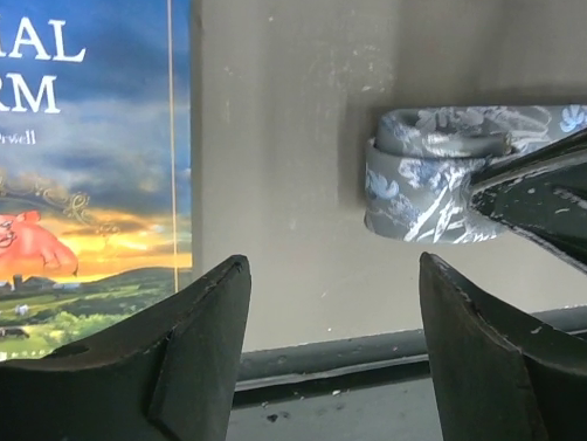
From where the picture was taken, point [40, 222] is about 7.5 in away.
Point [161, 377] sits 3.1 in from the camera.
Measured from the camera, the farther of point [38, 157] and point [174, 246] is point [174, 246].
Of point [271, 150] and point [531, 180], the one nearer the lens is point [531, 180].
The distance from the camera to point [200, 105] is 7.6 in.
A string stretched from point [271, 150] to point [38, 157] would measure 3.6 in.
